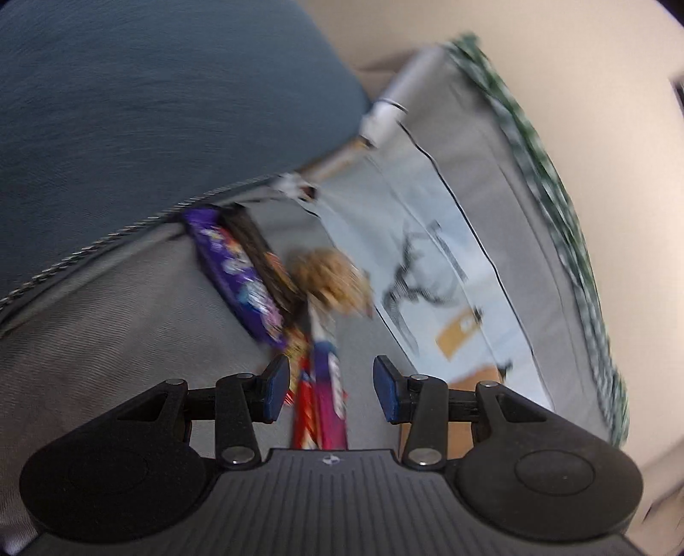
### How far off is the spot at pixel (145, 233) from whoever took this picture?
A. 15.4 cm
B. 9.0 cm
A.

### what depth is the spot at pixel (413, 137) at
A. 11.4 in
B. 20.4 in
B.

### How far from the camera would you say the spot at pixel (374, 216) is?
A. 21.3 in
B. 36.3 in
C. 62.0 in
A.

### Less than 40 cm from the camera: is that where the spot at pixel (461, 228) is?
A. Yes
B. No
B.

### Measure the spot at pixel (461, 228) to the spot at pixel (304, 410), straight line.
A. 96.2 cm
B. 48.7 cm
B.

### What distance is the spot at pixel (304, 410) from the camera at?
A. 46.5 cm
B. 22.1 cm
B.

